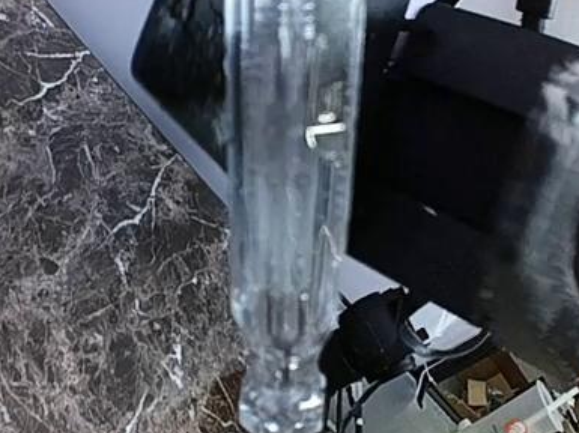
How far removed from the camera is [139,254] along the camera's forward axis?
1.530 ft

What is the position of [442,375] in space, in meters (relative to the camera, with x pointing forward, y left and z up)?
(0.789, -0.249, -0.259)

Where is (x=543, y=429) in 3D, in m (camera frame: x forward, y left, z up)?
(0.660, -0.376, -0.319)

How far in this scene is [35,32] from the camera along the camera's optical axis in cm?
51.4

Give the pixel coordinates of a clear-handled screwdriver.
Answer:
[286,118]

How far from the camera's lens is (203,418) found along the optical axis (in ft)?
1.355

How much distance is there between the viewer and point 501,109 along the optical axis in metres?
0.104

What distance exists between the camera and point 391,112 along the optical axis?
11.8 cm

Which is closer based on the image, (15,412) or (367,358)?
(15,412)

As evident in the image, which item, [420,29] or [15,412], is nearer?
[420,29]

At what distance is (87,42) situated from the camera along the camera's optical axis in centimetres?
66.2

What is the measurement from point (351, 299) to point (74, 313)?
46.5 centimetres

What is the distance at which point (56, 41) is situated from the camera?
54.2 centimetres

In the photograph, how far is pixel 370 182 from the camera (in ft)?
0.404

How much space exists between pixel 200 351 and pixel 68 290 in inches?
5.56

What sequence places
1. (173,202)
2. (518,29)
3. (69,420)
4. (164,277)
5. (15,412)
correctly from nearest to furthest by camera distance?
(518,29) < (15,412) < (69,420) < (164,277) < (173,202)

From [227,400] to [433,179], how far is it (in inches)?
15.32

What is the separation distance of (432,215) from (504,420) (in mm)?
719
